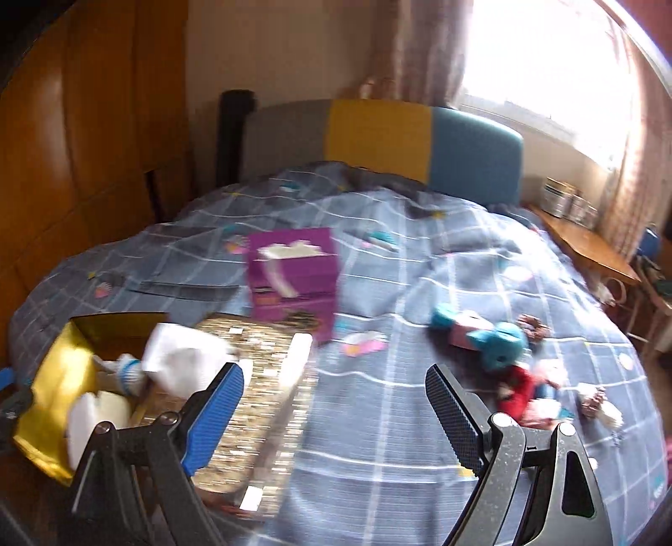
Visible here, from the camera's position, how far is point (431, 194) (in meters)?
0.780

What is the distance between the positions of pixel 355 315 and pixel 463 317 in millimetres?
163

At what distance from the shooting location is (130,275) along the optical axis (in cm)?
45.2

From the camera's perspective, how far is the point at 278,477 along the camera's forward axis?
14.8 cm

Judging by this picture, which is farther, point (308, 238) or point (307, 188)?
point (307, 188)

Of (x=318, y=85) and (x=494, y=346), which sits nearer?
(x=494, y=346)

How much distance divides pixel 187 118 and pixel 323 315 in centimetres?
152.6

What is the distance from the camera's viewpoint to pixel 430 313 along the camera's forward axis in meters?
0.397

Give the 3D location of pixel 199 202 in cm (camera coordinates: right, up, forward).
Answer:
(-49.5, 33.5, 81.7)

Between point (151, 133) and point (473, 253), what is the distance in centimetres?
144.7

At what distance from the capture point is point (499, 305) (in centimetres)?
40.0

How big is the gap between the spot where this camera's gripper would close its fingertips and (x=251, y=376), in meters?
0.089

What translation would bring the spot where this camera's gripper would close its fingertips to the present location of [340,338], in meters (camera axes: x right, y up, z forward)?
(0.008, -0.026, 0.227)

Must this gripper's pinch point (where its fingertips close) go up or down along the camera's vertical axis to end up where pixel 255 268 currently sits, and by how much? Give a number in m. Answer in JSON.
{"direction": "up", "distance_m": 0.062}

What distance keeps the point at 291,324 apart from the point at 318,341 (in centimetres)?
5.4

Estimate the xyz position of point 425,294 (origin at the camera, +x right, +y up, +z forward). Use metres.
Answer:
(0.155, -0.001, 0.423)

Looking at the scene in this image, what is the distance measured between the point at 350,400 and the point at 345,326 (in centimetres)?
12.0

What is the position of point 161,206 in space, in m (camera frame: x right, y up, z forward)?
(-0.902, 0.456, 1.073)

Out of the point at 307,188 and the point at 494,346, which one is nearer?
the point at 494,346

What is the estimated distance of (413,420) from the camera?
263 mm

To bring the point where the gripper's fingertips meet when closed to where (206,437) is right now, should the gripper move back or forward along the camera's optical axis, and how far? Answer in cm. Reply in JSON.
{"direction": "back", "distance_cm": 5.6}

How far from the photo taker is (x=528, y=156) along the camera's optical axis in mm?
853

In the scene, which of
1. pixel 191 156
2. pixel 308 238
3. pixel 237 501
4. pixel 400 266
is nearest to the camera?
pixel 237 501

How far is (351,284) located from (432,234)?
0.993 ft

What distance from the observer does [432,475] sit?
0.680 ft

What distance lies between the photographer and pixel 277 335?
0.221 meters

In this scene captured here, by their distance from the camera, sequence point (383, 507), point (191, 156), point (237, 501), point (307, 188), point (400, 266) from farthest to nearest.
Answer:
point (191, 156) → point (307, 188) → point (400, 266) → point (383, 507) → point (237, 501)
